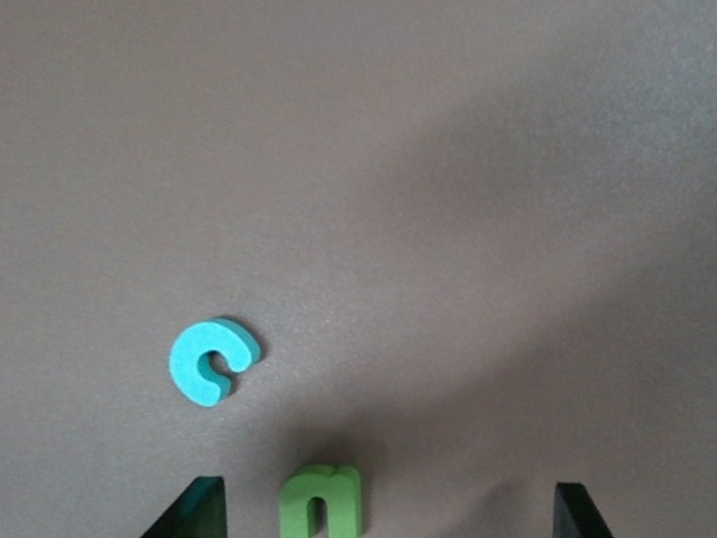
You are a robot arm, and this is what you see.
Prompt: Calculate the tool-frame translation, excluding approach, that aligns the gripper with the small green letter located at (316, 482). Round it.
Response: Left: 2 cm, then up: 1 cm.

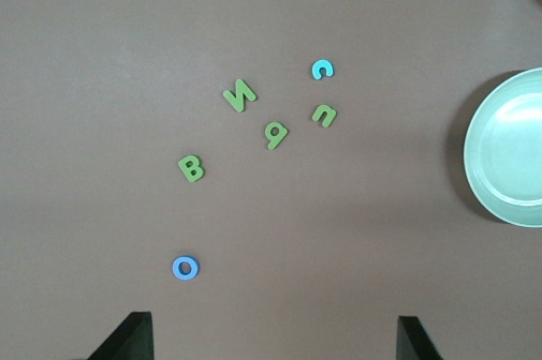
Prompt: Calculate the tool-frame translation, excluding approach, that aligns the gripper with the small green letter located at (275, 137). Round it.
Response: Left: 2 cm, then up: 8 cm.

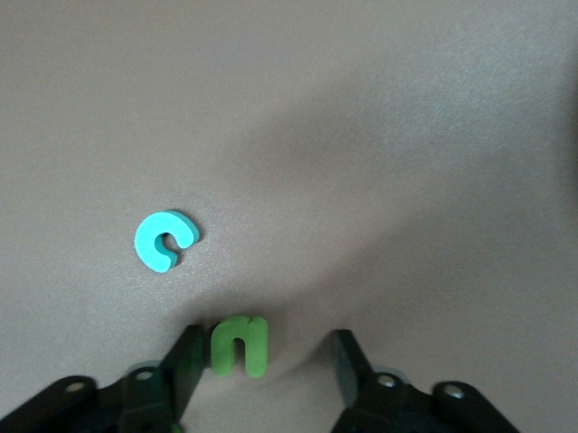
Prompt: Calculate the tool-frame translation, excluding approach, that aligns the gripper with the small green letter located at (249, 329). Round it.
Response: Left: 1 cm, then up: 2 cm.

